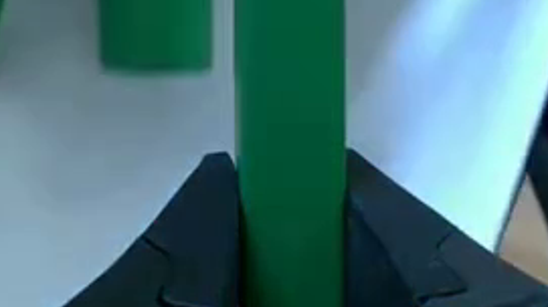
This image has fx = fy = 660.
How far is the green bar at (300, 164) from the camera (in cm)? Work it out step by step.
Physical size ≈ 1.3 cm
Edge pixels: (237, 164), (344, 164)
Size in pixels = 344 - 237 = 107 px
Distance from the camera = focal length · physical size / size in pixels = 660 · 1.3 / 107 = 8.0 cm
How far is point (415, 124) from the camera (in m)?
0.179
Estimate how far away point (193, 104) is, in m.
0.196
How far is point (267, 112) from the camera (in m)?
0.081
